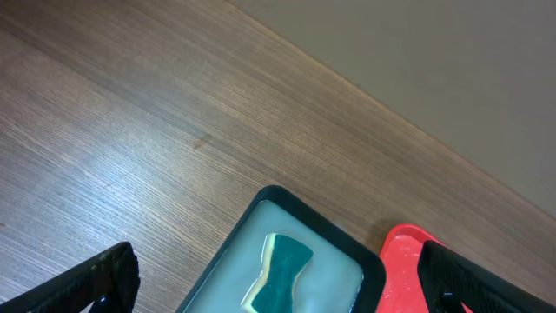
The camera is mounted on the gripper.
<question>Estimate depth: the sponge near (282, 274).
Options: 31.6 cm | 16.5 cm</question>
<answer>31.6 cm</answer>
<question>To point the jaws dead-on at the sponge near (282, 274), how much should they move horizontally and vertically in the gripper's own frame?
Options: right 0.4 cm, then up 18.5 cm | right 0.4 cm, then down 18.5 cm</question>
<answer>right 0.4 cm, then down 18.5 cm</answer>
